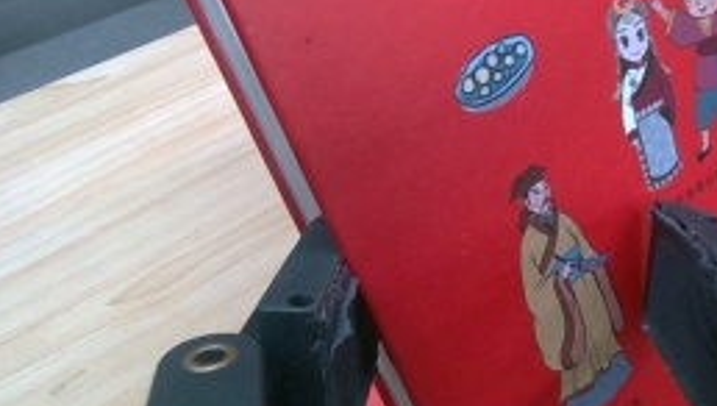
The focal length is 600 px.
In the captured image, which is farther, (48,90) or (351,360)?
(48,90)

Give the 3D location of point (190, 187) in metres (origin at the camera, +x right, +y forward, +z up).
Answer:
(-0.086, 0.330, 0.008)

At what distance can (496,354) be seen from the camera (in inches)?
3.33

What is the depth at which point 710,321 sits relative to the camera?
71 millimetres

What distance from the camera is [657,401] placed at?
9.5 cm

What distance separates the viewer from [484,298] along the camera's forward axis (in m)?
0.083

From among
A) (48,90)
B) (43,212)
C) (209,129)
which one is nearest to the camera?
(43,212)

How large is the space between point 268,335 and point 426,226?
0.024 metres

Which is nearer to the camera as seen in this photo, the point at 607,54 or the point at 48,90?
the point at 607,54

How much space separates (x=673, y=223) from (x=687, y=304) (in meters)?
0.012

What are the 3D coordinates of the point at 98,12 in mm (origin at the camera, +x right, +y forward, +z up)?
(-621, 1575, 463)

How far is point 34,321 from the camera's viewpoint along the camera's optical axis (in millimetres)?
288

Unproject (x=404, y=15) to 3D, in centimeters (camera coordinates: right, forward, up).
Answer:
(0.6, 7.6, 2.4)

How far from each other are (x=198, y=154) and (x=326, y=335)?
0.291 meters

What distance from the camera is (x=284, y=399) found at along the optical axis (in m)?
0.073

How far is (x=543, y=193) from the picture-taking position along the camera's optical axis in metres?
0.085

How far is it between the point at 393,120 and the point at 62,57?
1568mm

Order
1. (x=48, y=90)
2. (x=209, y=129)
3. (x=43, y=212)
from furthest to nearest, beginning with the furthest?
(x=48, y=90)
(x=209, y=129)
(x=43, y=212)

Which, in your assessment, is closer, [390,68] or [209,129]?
[390,68]

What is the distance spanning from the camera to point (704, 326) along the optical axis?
0.237 ft

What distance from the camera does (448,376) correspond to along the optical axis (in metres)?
0.082

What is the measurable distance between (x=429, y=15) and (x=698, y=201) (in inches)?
2.23

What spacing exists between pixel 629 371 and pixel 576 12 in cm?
5.7
